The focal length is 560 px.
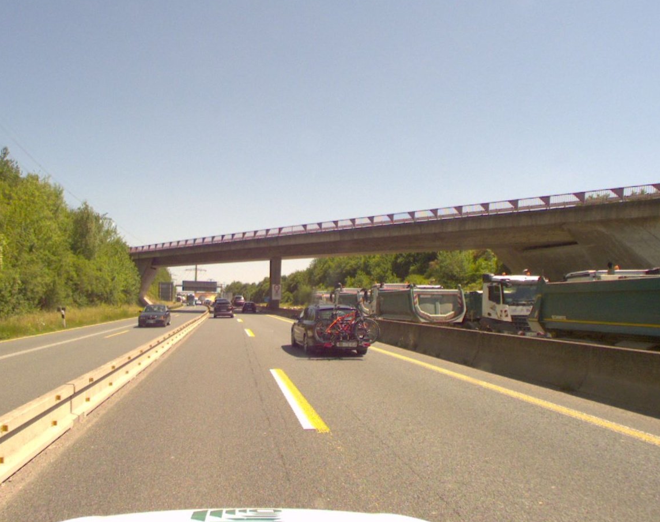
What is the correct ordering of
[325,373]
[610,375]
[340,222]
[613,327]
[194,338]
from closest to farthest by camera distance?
[610,375]
[325,373]
[613,327]
[194,338]
[340,222]

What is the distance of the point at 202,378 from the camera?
1058 centimetres

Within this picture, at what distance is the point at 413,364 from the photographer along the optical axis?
13670 mm

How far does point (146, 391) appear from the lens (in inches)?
353

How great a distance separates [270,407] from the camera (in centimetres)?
783

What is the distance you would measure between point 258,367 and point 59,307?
3048 centimetres

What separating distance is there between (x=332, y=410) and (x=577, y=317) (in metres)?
10.7

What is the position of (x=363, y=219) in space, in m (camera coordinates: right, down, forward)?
(2.86, -4.10, 59.29)

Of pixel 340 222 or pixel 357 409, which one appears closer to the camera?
pixel 357 409

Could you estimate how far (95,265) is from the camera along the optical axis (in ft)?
173

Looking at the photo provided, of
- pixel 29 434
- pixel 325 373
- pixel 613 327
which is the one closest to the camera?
pixel 29 434

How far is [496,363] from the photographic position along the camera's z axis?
12773 millimetres

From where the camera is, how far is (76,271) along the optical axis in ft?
149

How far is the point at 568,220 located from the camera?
45549mm

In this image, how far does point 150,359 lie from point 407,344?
8688 mm

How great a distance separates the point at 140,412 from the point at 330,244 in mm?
59927

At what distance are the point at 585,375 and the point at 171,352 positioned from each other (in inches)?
422

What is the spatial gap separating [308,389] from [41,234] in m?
37.8

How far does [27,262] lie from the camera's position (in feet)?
110

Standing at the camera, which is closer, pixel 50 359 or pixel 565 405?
pixel 565 405

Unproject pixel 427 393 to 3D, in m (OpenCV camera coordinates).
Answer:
(1.49, 2.13, 9.32)

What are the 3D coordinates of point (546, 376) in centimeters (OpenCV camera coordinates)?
(376, 210, 1089)

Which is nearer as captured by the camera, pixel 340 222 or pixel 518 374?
pixel 518 374
